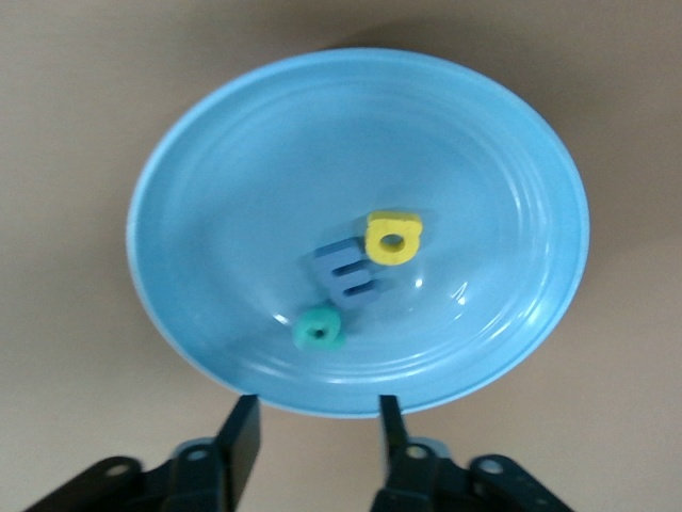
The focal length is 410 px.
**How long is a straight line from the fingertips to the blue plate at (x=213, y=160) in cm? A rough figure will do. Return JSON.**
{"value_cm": 11}

